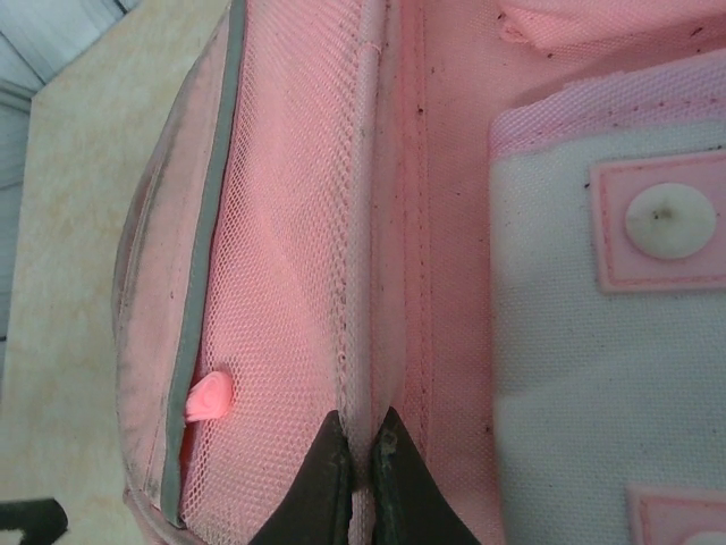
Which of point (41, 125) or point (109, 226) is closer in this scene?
point (109, 226)

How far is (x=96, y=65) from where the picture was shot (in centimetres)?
48.7

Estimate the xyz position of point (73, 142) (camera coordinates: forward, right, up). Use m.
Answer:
(0.506, -0.336, 0.149)

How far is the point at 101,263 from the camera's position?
0.431m

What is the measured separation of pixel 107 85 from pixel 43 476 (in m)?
0.411

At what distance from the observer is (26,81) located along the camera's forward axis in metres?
0.596

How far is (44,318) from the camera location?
0.497 metres

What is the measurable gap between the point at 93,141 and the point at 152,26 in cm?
13.7

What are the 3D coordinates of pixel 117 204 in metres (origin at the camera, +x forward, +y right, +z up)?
(0.424, -0.239, 0.064)

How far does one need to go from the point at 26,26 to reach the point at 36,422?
468mm

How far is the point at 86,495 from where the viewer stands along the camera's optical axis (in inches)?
15.59

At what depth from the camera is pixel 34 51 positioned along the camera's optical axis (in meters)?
0.560

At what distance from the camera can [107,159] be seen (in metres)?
0.448

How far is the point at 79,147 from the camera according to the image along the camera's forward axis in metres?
0.493

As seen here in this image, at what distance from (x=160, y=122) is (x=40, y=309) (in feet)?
0.940

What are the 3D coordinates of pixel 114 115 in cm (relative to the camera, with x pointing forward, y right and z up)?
(45.0, -25.7, 16.1)

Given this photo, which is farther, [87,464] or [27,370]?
[27,370]

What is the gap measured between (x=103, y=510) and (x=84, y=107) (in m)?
0.420

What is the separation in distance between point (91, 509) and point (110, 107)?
387 mm

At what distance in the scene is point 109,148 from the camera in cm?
44.8
